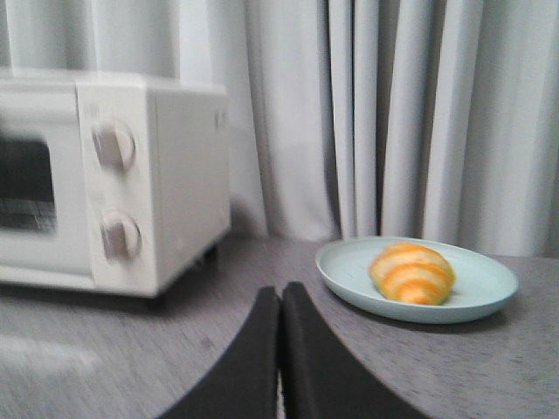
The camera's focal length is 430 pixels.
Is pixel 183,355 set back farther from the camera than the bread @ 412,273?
no
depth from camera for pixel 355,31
57.8 centimeters
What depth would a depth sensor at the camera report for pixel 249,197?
65.3 centimeters
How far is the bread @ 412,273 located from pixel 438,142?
25.1 centimeters
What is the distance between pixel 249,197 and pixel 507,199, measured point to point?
37.0 centimeters
